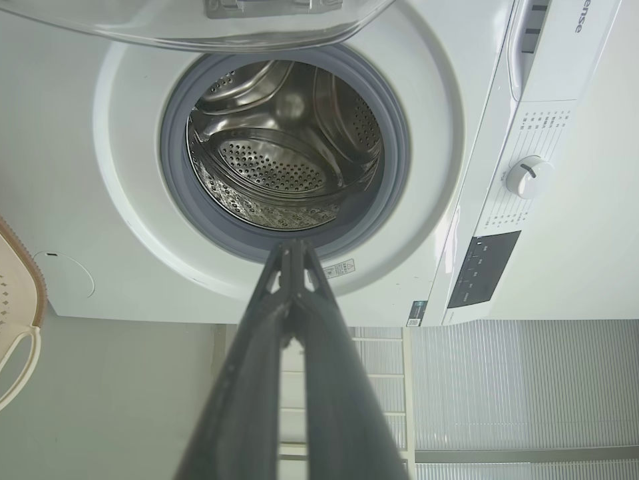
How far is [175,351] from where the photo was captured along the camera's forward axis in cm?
120.0

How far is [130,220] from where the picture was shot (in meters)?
0.48

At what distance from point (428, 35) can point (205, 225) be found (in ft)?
1.28

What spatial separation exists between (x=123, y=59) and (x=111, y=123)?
0.282 ft

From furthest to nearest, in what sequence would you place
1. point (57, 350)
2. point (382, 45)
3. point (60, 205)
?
point (57, 350) > point (60, 205) > point (382, 45)

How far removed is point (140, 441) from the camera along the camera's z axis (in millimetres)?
960

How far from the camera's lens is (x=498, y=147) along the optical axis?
0.43 meters

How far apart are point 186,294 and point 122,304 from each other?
0.13 metres

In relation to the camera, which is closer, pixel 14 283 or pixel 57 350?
pixel 14 283

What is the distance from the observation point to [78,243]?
19.55 inches

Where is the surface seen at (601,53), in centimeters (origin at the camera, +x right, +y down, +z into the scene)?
(34.5, -22.8, 39.3)

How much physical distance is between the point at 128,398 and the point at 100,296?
504 mm

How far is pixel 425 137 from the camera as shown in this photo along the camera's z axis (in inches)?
16.96

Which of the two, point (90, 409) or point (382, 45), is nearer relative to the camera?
point (382, 45)

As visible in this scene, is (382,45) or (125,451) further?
(125,451)

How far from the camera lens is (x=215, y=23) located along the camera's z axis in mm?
353

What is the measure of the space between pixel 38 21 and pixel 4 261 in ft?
0.98

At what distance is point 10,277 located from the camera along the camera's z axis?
405 millimetres

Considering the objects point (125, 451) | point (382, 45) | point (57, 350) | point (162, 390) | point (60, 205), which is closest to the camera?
point (382, 45)

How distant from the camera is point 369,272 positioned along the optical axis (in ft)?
1.76

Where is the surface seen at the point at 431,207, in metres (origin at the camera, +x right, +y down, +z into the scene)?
(0.163, -0.048, 0.485)

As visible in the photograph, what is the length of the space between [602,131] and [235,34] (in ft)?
1.66

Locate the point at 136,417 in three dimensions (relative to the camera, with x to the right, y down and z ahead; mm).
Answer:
(-545, 530, 936)
